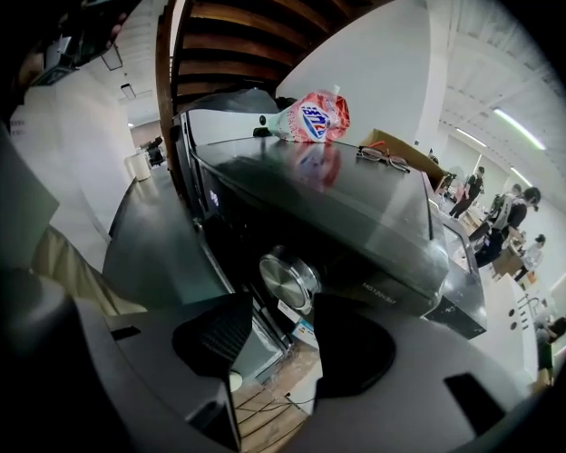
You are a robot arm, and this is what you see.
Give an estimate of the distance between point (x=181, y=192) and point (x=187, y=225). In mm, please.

497

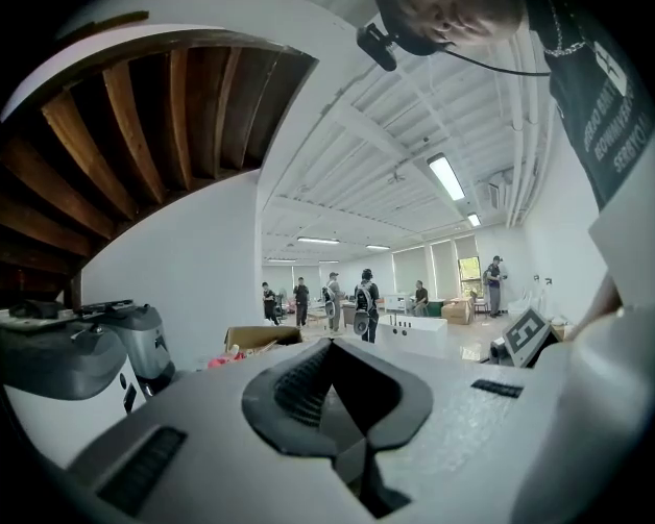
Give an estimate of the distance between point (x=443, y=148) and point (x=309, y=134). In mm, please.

1509

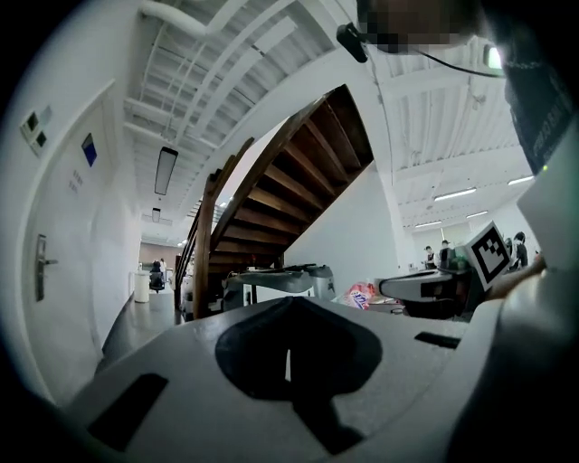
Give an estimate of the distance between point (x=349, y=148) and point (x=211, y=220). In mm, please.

1933

